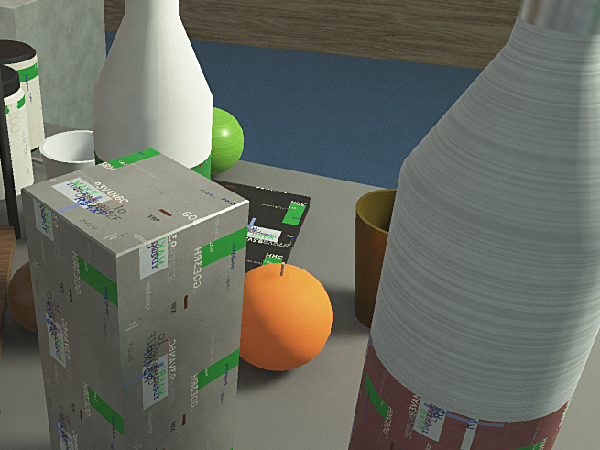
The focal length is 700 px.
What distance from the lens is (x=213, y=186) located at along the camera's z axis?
1.028ft

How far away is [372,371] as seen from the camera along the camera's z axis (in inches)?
11.88

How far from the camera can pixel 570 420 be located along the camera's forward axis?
494 mm

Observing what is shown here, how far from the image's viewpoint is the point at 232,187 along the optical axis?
0.717 meters

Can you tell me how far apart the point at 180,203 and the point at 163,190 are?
0.044 ft

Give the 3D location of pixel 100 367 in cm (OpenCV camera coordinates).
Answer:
(-8.6, 6.2, 30.0)

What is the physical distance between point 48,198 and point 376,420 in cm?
16.8

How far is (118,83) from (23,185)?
0.316 m

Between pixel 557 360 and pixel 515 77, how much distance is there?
10.4cm

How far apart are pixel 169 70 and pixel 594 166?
0.260 meters

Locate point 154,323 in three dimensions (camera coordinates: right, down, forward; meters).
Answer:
(-0.061, 0.041, 0.291)

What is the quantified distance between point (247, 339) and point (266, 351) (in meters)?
0.015

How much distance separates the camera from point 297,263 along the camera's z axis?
2.070 ft

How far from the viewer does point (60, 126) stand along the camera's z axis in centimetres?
83.8

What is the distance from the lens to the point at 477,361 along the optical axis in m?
0.257

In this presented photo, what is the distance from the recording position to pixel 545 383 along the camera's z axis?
263 mm

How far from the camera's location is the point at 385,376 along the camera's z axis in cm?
29.0

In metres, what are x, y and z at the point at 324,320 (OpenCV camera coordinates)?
(0.017, 0.066, 0.483)
